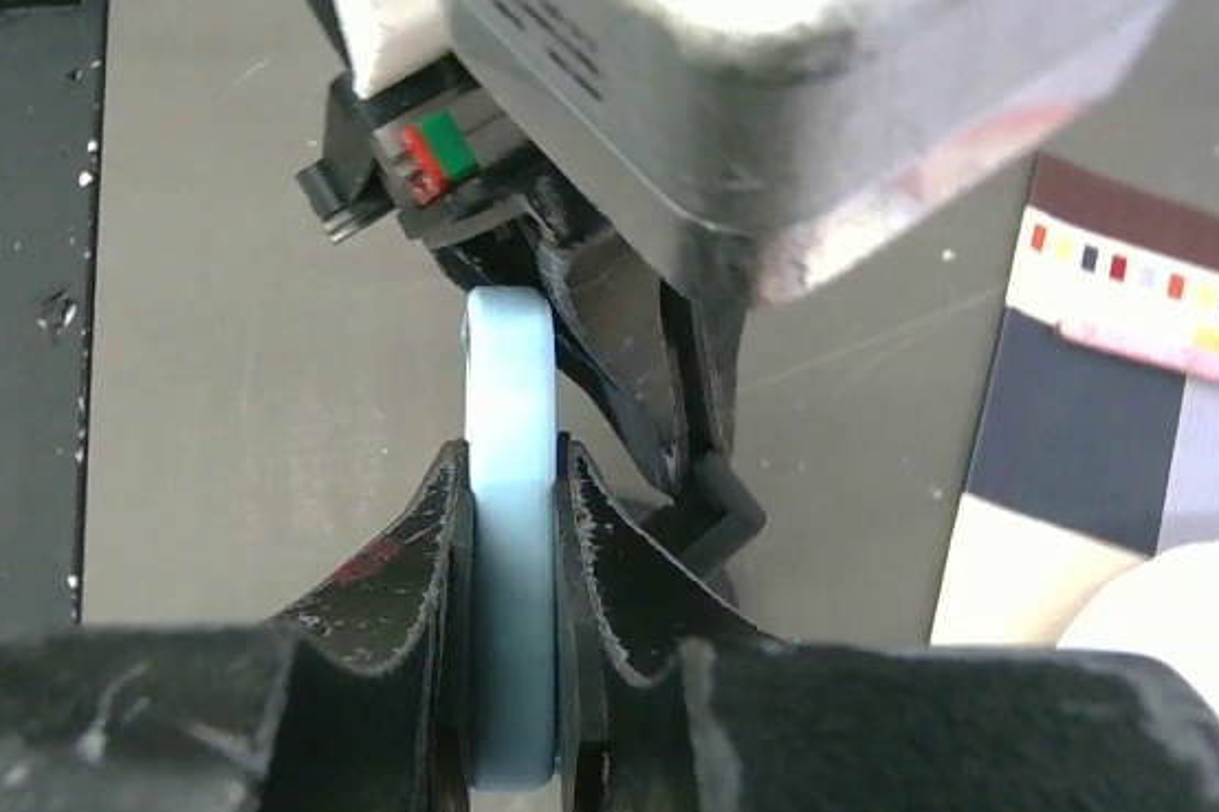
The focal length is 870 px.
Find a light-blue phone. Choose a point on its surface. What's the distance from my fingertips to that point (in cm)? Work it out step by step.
Where the fingertips would meet: at (524, 459), depth ≈ 14.9 cm
Light-blue phone: at (511, 359), depth ≈ 12.0 cm
Forward = object depth - fingertip depth = 12.0 - 14.9 = -2.9 cm
Right of the fingertips ≈ -0.1 cm
Down from the fingertips ≈ -1.8 cm
Total distance = sqrt(forward^2 + right^2 + down^2) = sqrt((-2.9)^2 + (-0.1)^2 + (-1.8)^2) = 3.4 cm
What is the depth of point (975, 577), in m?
0.370
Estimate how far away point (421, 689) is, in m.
0.063
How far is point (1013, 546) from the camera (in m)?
0.374
